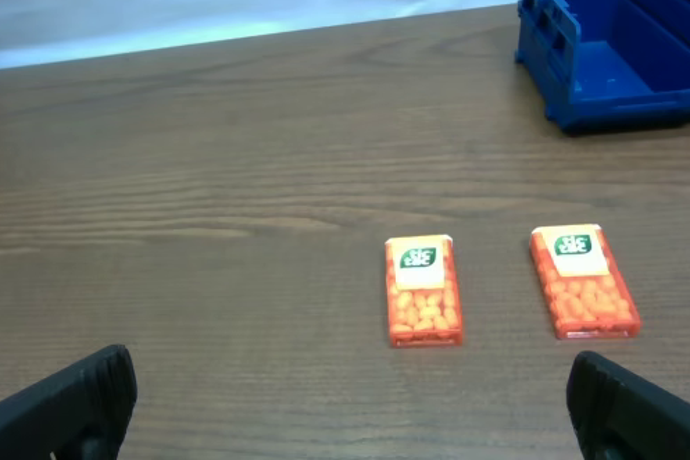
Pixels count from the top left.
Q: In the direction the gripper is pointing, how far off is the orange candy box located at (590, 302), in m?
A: approximately 0.114 m
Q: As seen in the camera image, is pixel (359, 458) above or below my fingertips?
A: below
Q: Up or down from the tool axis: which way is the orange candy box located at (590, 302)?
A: down
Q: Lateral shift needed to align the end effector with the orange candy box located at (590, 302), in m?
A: right: 0.115 m
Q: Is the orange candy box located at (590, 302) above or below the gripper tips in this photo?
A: above
